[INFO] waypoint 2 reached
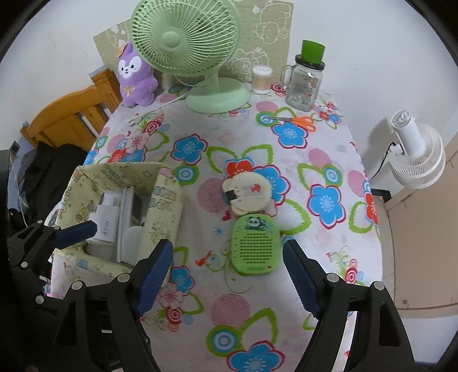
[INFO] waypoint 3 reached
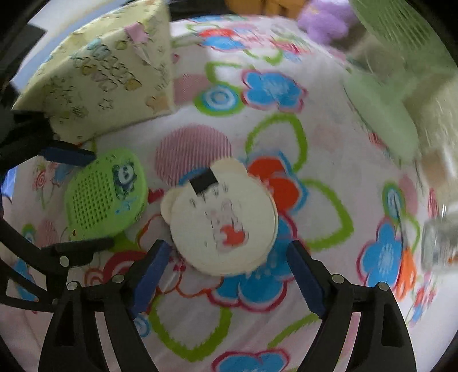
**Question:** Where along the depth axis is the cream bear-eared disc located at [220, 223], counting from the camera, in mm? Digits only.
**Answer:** 114

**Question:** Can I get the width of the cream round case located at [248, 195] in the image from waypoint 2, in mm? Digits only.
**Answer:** 76

